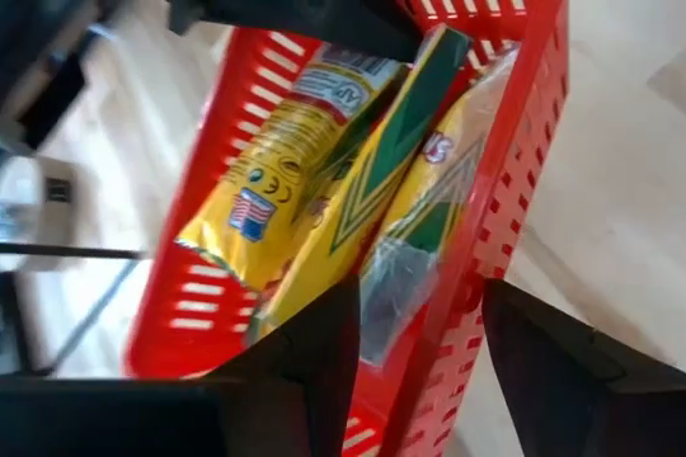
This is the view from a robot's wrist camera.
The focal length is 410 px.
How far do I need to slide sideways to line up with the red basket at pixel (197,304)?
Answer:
left: 9.1 cm
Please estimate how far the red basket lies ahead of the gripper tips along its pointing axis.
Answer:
around 5.7 cm
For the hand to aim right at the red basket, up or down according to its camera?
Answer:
down
